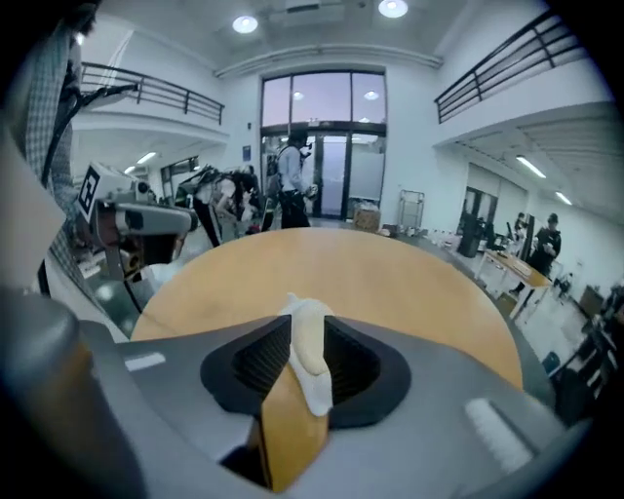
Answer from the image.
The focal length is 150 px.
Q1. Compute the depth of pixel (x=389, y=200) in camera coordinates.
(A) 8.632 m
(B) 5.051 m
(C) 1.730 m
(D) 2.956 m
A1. D

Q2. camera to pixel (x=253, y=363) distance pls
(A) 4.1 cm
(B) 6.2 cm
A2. B

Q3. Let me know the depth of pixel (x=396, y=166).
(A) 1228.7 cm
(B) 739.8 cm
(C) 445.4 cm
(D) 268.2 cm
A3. D

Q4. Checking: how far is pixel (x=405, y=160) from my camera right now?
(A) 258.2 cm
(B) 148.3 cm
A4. A

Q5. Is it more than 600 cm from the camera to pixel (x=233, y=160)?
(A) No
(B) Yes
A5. A

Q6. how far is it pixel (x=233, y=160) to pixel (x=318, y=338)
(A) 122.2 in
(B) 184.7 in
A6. B

